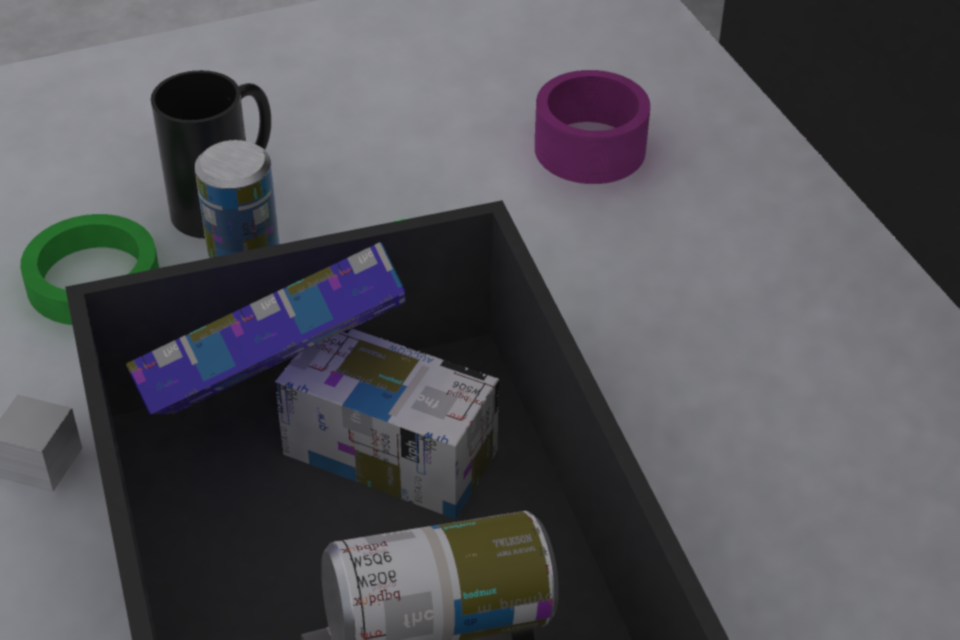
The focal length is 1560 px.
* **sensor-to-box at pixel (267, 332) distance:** 960 mm
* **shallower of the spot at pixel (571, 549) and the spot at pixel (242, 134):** The spot at pixel (571, 549)
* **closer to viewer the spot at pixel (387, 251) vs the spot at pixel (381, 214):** The spot at pixel (387, 251)
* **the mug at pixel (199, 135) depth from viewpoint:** 1163 mm
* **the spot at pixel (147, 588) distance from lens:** 986 mm
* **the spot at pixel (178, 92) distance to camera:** 1206 mm
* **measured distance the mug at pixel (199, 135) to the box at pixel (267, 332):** 261 mm
